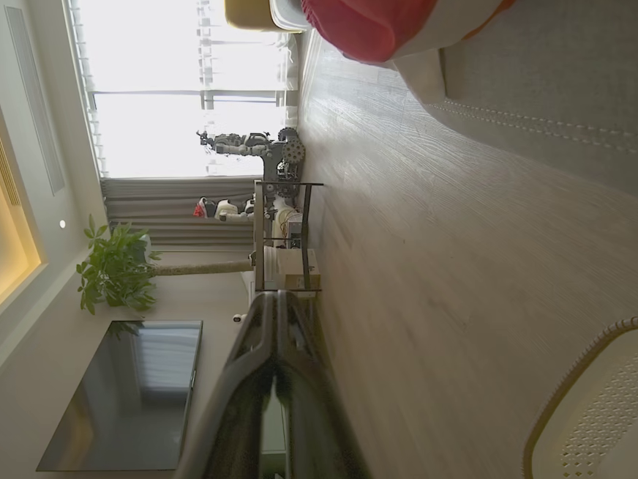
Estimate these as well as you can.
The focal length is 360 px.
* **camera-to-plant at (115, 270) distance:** 3.72 m
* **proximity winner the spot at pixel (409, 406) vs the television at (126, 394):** The spot at pixel (409, 406)
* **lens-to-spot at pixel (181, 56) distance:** 3.65 m
